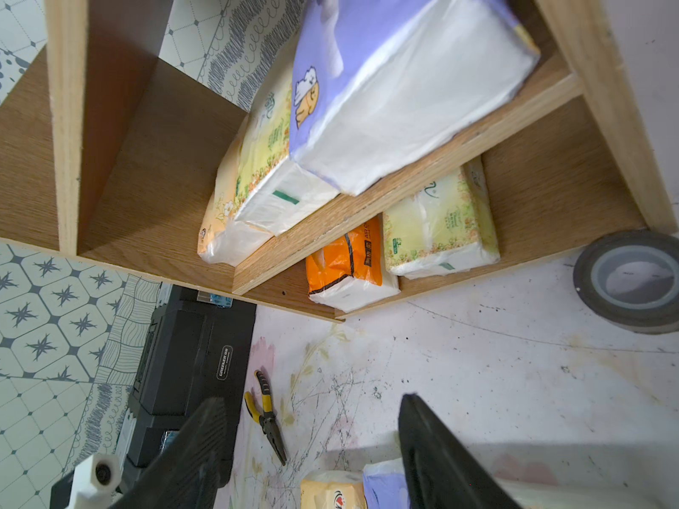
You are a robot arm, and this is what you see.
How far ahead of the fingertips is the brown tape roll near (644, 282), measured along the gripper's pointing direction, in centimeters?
9.9

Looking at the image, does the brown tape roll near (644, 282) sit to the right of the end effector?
Yes.

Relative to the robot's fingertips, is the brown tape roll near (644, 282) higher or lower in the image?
Higher.

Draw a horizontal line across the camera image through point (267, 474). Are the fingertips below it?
No.

